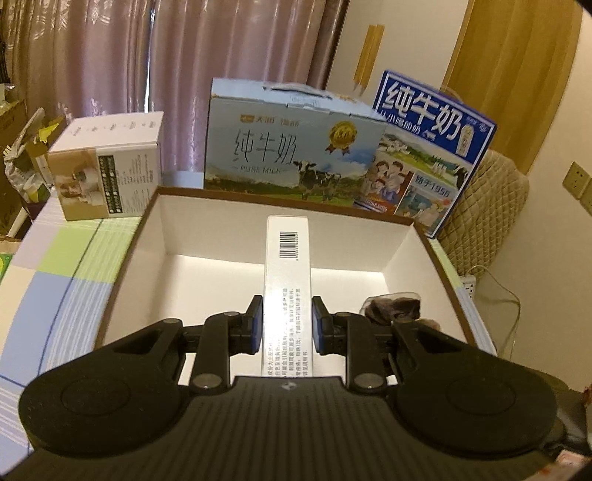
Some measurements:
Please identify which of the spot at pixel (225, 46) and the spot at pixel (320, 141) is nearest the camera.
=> The spot at pixel (320, 141)
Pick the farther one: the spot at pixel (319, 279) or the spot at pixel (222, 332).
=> The spot at pixel (319, 279)
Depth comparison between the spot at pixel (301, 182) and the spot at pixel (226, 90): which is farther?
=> The spot at pixel (301, 182)
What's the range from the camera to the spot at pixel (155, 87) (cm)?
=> 103.4 cm
